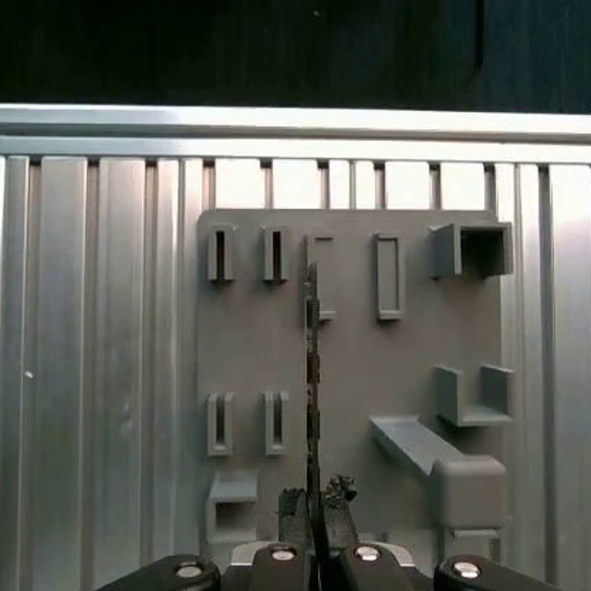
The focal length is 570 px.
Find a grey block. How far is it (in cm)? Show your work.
Pixel: (232, 492)
Opposite edges: (231, 472), (231, 541)
Apparent span = 541 - 472 = 69 px
True span ≈ 4.4 cm
Depth = focal length · true span / apparent span = 570 · 4.4 / 69 = 36.3 cm
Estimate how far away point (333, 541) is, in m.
0.124
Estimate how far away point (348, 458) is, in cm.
37.7
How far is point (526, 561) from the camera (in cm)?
38.5
